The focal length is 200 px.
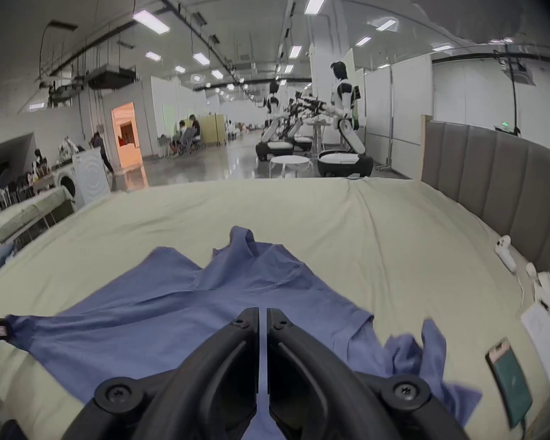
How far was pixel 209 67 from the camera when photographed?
6276 millimetres

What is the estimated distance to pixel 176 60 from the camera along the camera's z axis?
559.8cm

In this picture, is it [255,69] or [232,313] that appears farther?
[255,69]

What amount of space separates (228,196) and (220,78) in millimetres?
8328

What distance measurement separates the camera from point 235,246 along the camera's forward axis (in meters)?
0.404

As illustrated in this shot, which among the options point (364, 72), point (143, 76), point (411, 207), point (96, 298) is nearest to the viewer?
point (96, 298)

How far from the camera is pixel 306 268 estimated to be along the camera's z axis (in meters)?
0.362

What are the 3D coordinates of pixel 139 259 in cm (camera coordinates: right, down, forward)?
(-32.6, 9.5, 40.8)

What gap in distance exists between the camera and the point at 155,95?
17.658ft

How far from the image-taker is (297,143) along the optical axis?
4616 millimetres

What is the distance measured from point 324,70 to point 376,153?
3368 mm

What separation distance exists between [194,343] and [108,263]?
1.157 feet

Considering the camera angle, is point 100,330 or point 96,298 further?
point 96,298

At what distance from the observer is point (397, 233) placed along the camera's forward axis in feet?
1.597

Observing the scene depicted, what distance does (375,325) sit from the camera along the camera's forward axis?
10.01 inches

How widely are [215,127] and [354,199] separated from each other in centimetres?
746.2

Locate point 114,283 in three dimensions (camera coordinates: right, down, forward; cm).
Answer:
(-33.9, 13.3, 32.4)

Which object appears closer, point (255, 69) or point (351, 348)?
point (351, 348)

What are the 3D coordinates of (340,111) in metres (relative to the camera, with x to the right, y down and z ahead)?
(0.770, -1.254, 2.062)

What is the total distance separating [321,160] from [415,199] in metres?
1.874

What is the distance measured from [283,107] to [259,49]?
5.514 meters

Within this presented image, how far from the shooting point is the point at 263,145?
12.206 ft

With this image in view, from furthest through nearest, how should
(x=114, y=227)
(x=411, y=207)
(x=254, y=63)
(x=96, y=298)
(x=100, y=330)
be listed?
(x=254, y=63), (x=411, y=207), (x=114, y=227), (x=96, y=298), (x=100, y=330)
